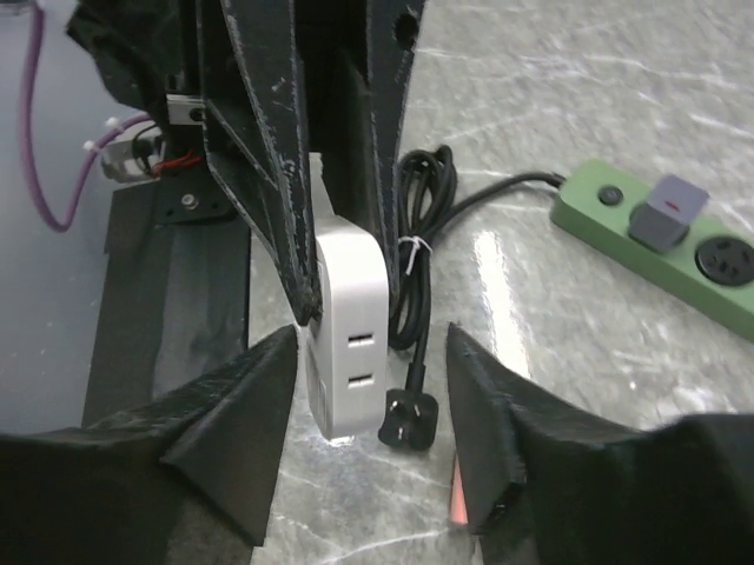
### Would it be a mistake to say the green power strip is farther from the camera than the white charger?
no

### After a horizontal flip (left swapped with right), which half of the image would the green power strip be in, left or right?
left

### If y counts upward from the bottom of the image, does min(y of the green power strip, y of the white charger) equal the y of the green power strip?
no

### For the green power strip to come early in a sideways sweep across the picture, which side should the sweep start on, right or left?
right

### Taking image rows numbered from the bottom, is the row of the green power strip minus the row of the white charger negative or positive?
positive

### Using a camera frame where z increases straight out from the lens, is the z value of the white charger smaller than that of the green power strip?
yes

